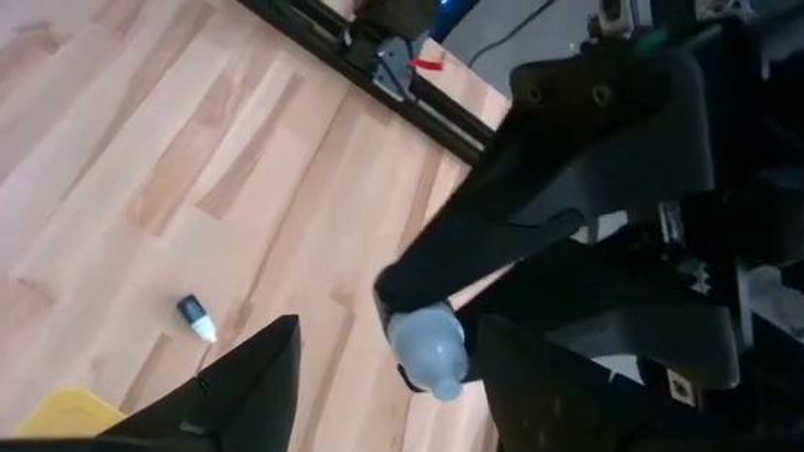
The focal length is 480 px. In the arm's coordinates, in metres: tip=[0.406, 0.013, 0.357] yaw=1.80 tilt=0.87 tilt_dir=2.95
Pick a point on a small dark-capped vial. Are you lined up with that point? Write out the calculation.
Small dark-capped vial: pixel (193, 312)
Going straight down, the gripper lands at: (400, 340)
Error right in the image ≈ -0.007 m
Error up in the image ≈ 0.102 m
Image right, in the arm's axes = (cos(yaw), sin(yaw)) = (cos(1.80), sin(1.80)) = (-0.227, 0.974)
Image up, in the arm's axes = (-sin(yaw), cos(yaw)) = (-0.974, -0.227)
Move = error right × image right + error up × image up = -0.007 × (-0.227, 0.974) + 0.102 × (-0.974, -0.227) = (-0.098, -0.030) m
New position = tip + move = (0.406, 0.013) + (-0.098, -0.030) = (0.308, -0.017) m
Length of the move = √((-0.098)² + (-0.030)²) = 0.102 m
Lined up (within 0.02 m)? 0.102 ≥ 0.02, so no
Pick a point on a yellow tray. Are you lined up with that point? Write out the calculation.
Yellow tray: pixel (73, 414)
Going straight down, the gripper lands at: (400, 340)
Error right in the image ≈ -0.083 m
Error up in the image ≈ 0.005 m, after correcting for the viewing angle (in raw pixels, the point is below the landing spot)
Image right, in the arm's axes = (cos(yaw), sin(yaw)) = (cos(1.80), sin(1.80)) = (-0.227, 0.974)
Image up, in the arm's axes = (-sin(yaw), cos(yaw)) = (-0.974, -0.227)
Move = error right × image right + error up × image up = -0.083 × (-0.227, 0.974) + 0.005 × (-0.974, -0.227) = (0.014, -0.082) m
New position = tip + move = (0.406, 0.013) + (0.014, -0.082) = (0.420, -0.069) m
Length of the move = √(0.014² + (-0.082)²) = 0.083 m
Lined up (within 0.02 m)? 0.083 ≥ 0.02, so no
